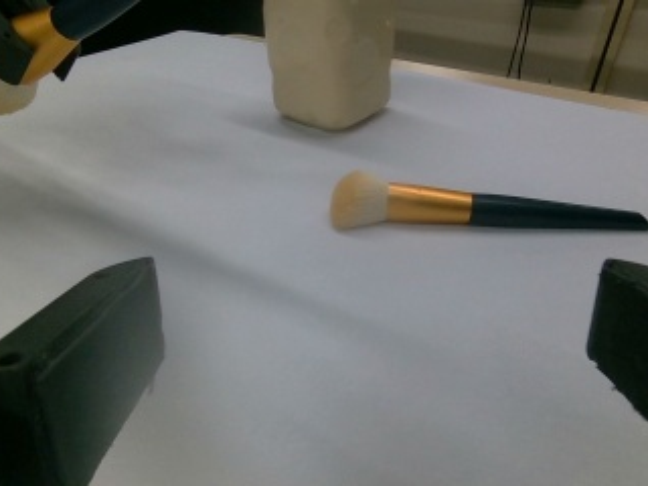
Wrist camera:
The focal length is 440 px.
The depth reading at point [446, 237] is 9.4 inches.
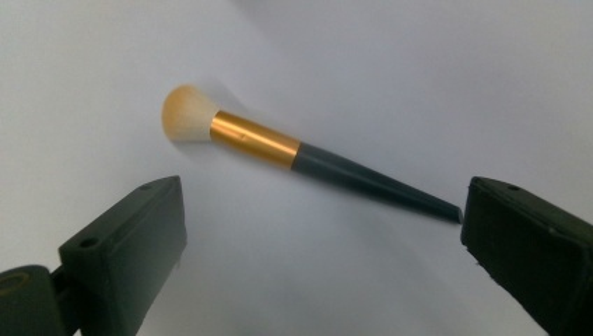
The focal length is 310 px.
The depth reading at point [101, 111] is 7.1 inches.
